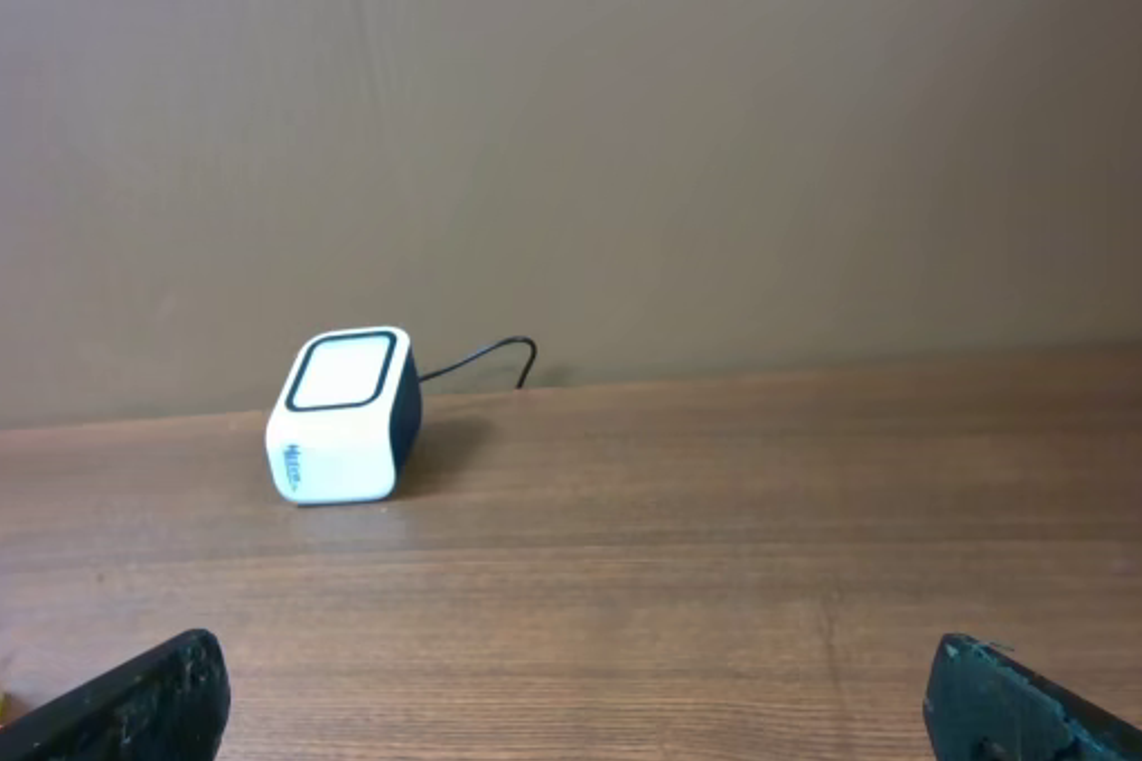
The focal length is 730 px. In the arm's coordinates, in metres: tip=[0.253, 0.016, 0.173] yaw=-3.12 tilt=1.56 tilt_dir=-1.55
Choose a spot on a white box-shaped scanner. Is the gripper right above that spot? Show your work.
White box-shaped scanner: pixel (343, 426)
Spot straight below the gripper: below the picture
Error right in the picture: about -0.178 m
Error up in the picture: about 0.361 m
Picture right, in the arm's axes = (cos(yaw), sin(yaw)) = (cos(-3.12), sin(-3.12)) = (-1.000, -0.022)
Picture up, in the arm's axes = (-sin(yaw), cos(yaw)) = (0.022, -1.000)
Move = error right * picture right + error up * picture up = -0.178 * (-1.000, -0.022) + 0.361 * (0.022, -1.000) = (0.186, -0.357) m
Goal = tip + move = (0.253, 0.016) + (0.186, -0.357) = (0.439, -0.341) m
Length of the move = sqrt(0.186^2 + (-0.357)^2) = 0.403 m
Lined up (within 0.02 m)? 0.403 >= 0.02, so no
